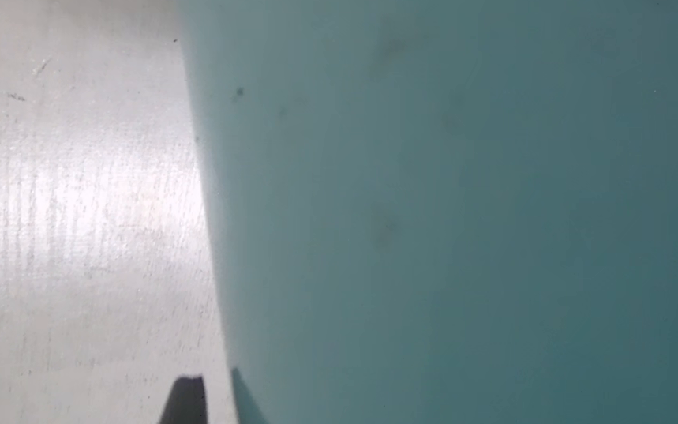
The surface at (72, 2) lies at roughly 16.8 cm from the camera.
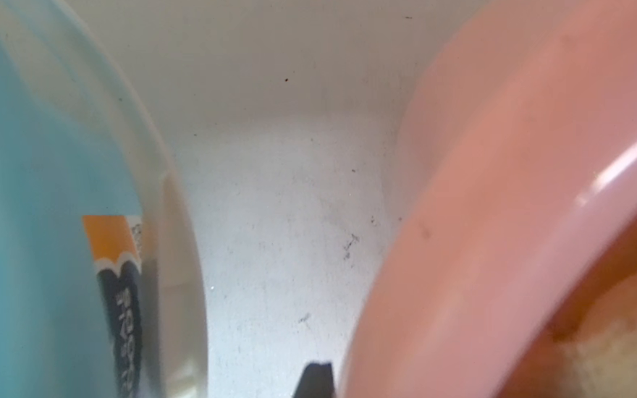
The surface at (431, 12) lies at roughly 25.4 cm from the camera.
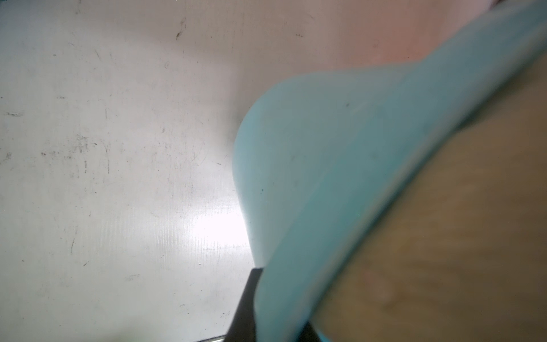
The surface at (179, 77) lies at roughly 23.7 cm from the camera.
